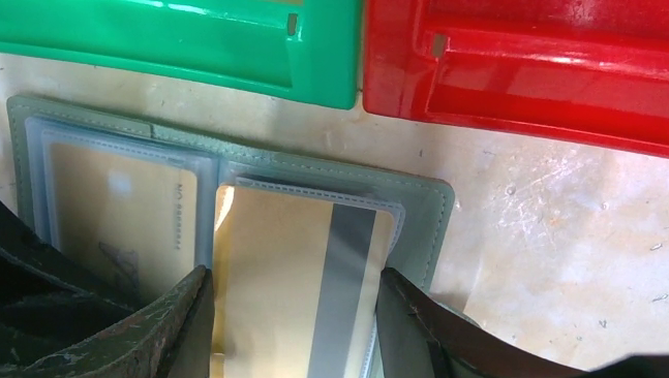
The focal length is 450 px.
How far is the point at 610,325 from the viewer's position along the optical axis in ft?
0.480

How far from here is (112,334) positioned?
86mm

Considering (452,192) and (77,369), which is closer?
(77,369)

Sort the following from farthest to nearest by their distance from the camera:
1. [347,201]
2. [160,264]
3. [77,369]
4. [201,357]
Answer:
1. [160,264]
2. [347,201]
3. [201,357]
4. [77,369]

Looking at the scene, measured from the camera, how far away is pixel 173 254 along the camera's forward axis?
154 mm

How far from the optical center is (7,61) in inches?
6.22

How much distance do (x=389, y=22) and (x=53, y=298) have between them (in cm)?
13.6

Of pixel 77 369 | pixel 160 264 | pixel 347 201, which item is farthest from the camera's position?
pixel 160 264

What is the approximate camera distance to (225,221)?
14.0 centimetres

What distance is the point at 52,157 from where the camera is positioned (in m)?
0.157

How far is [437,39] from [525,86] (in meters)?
0.023

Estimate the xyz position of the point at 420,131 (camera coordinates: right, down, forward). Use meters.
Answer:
(0.026, -0.018, 0.140)

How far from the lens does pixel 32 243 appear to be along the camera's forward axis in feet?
0.465

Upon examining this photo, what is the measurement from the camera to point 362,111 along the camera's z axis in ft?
0.465

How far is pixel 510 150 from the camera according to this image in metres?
0.137

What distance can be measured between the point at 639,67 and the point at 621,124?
0.016 m

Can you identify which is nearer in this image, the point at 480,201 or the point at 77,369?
the point at 77,369

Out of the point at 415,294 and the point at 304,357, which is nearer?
the point at 415,294

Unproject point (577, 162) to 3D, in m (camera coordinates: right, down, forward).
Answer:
(0.072, -0.008, 0.135)

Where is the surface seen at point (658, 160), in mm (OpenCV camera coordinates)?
(92, -8, 131)

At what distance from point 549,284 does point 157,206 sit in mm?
133

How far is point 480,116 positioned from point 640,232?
7.5cm

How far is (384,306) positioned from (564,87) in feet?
0.247
